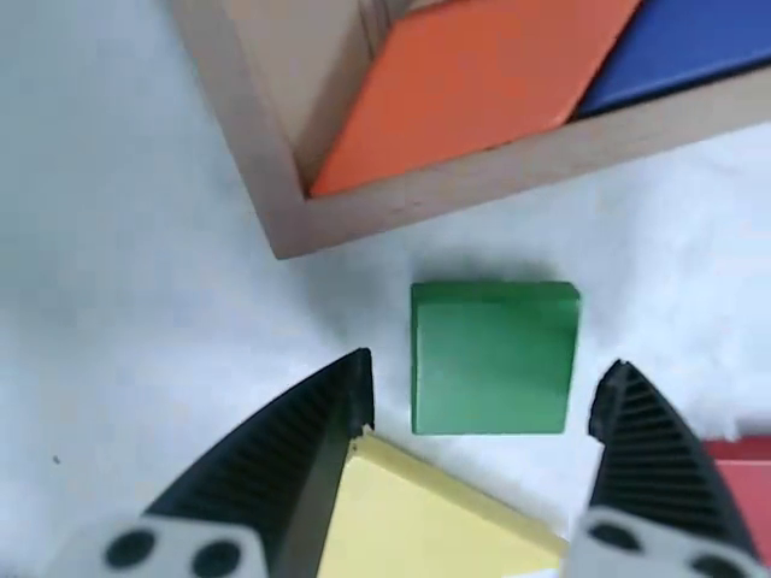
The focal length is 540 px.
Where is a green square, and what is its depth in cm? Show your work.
Pixel: (494, 343)
Edges: (412, 358), (572, 358)
Size in the image = 572 − 412 = 160 px
Actual size ≈ 3.3 cm
Depth = focal length × actual size / size in the image = 540 × 3.3 / 160 = 11.1 cm
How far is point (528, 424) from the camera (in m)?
0.117
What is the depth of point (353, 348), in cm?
12.3
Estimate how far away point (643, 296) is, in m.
0.120
